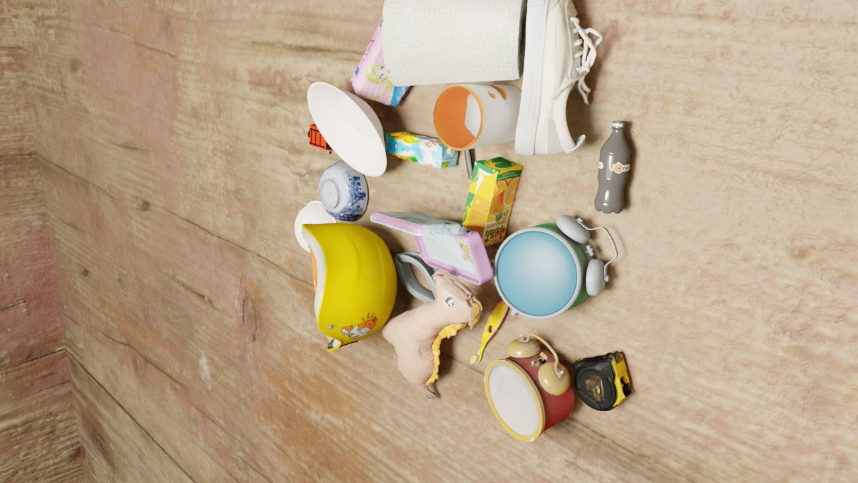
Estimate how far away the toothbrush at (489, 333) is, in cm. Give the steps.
Edges: (505, 302), (470, 363)
True span parallel to the image plane ≈ 10.8 cm
Span in the image = √((505 − 470)² + (363 − 302)²) = 70 px
Focal length ≈ 620 px
Distance = focal length × true span ÷ span in the image = 620 × 10.8 ÷ 70 = 95.7 cm
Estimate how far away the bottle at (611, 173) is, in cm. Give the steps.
Edges: (619, 121), (609, 213)
True span parallel to the image plane ≈ 11.2 cm
Span in the image = √((619 − 609)² + (213 − 121)²) = 93 px
Distance = focal length × true span ÷ span in the image = 620 × 11.2 ÷ 93 = 74.7 cm
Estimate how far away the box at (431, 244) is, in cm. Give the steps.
Edges: (369, 216), (490, 264)
True span parallel to the image plane ≈ 18.7 cm
Span in the image = √((490 − 369)² + (264 − 216)²) = 130 px
Distance = focal length × true span ÷ span in the image = 620 × 18.7 ÷ 130 = 89.2 cm
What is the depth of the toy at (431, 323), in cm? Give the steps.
Edges: (471, 290), (401, 374)
True span parallel to the image plane ≈ 16.8 cm
Span in the image = √((471 − 401)² + (374 − 290)²) = 109 px
Distance = focal length × true span ÷ span in the image = 620 × 16.8 ÷ 109 = 95.6 cm
